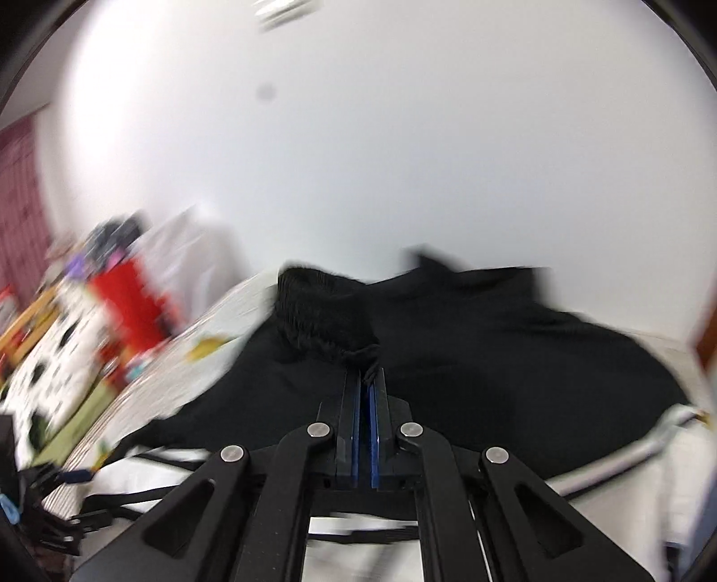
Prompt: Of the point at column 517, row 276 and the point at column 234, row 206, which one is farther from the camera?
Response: the point at column 234, row 206

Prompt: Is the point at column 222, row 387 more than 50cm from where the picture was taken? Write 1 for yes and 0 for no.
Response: 0

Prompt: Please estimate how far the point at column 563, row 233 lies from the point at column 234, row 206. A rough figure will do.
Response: about 57cm

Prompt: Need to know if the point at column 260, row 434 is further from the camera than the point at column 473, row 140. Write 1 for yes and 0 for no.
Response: 0

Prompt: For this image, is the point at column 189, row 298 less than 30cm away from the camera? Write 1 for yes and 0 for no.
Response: 0

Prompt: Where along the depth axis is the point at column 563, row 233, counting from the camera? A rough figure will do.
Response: about 30cm

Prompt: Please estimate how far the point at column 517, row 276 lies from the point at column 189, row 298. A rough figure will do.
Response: about 64cm

